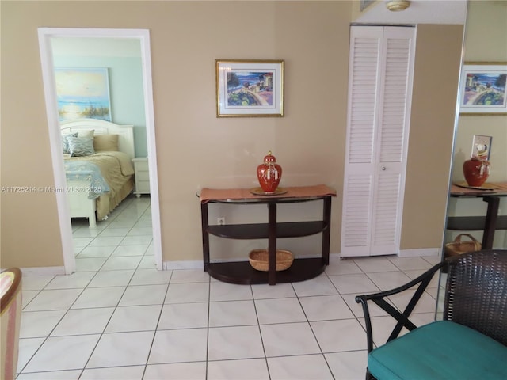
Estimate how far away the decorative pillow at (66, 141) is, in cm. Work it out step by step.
Edge pixels: (68, 133), (68, 153)
True size ≈ 32.7 cm
Apparent size = 153 - 133 = 20 px
Focal length ≈ 350 px
Depth = focal length * true size / apparent size = 350 * 32.7 / 20 = 572.3 cm
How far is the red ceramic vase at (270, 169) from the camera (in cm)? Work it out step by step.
Edge pixels: (274, 156), (263, 191)
True size ≈ 30.0 cm
Apparent size = sqrt((274 - 263)^2 + (191 - 156)^2) = 37 px
Depth = focal length * true size / apparent size = 350 * 30.0 / 37 = 283.8 cm
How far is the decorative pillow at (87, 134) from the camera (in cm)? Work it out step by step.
Edge pixels: (78, 132), (94, 134)
True size ≈ 27.6 cm
Apparent size = sqrt((94 - 78)^2 + (134 - 132)^2) = 16 px
Depth = focal length * true size / apparent size = 350 * 27.6 / 16 = 603.8 cm
